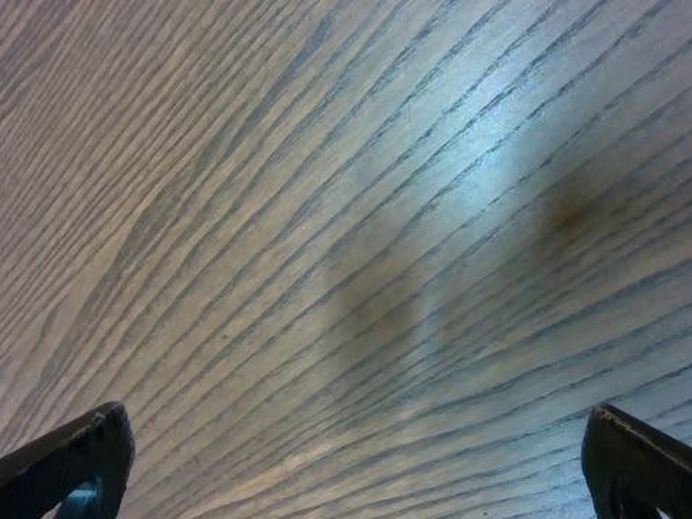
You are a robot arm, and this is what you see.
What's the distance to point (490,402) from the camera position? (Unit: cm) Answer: Somewhere near 15.5cm.
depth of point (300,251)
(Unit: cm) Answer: About 17.1cm from the camera.
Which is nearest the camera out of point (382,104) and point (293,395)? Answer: The closer one is point (382,104).
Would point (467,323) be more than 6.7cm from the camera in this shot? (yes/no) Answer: Yes
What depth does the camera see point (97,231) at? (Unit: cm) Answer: Around 20.9cm.
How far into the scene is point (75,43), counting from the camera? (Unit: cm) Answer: It's roughly 19.3cm from the lens.
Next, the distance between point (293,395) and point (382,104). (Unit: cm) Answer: Roughly 11.4cm.
